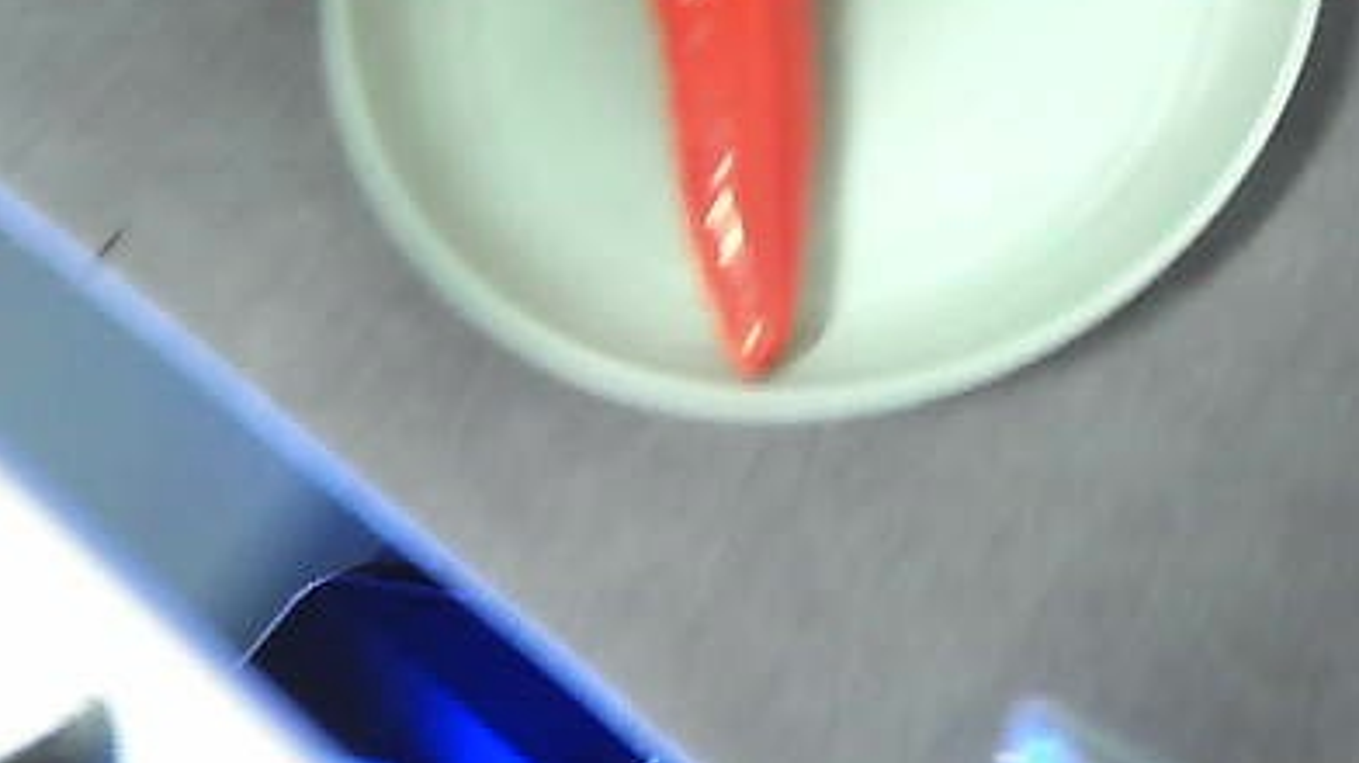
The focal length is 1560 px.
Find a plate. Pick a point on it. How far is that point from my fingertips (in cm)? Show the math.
Where the fingertips would meet: at (574, 747), depth ≈ 13.4 cm
Plate: at (1069, 74), depth ≈ 32.0 cm
Ahead = object depth - fingertip depth = 32.0 - 13.4 = 18.6 cm
Right of the fingertips ≈ 10.1 cm
Down from the fingertips ≈ -10.2 cm
Total distance = sqrt(ahead^2 + right^2 + down^2) = sqrt(18.6^2 + 10.1^2 + (-10.2)^2) = 23.5 cm
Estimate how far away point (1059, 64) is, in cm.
32.1
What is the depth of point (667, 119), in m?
0.341
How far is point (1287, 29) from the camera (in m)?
0.290
